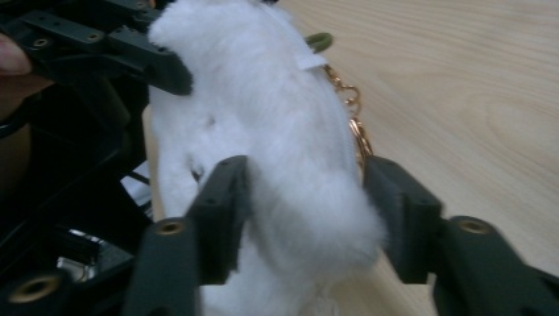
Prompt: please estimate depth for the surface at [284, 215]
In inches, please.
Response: 3.6 in

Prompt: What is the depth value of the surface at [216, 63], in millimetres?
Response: 128 mm

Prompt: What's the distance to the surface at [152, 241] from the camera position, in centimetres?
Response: 6.0 cm

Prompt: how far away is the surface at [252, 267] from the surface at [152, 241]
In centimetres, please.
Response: 4.9 cm

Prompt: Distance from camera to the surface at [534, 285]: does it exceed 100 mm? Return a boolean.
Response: false

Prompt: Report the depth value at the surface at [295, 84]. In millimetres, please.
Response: 118 mm

